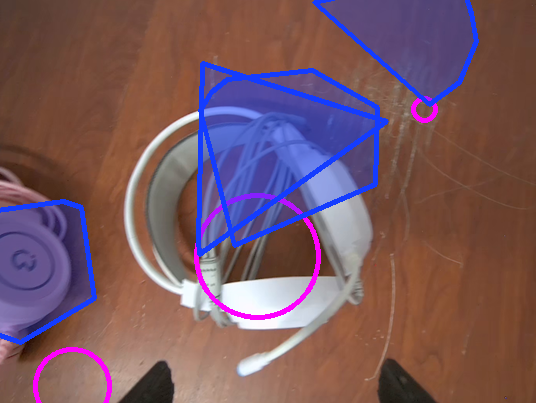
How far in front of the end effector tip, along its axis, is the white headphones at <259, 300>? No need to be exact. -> around 0.08 m
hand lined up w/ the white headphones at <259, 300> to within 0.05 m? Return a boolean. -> true
